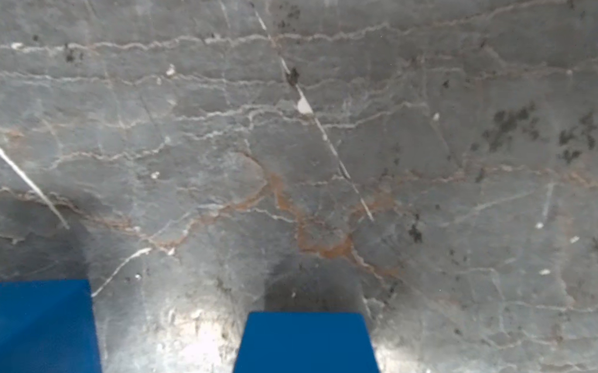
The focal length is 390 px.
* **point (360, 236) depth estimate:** 11 centimetres
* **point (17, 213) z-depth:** 11 centimetres
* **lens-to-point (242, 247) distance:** 11 centimetres
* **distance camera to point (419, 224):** 11 centimetres
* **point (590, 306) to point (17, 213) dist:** 17 centimetres
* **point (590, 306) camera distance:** 11 centimetres
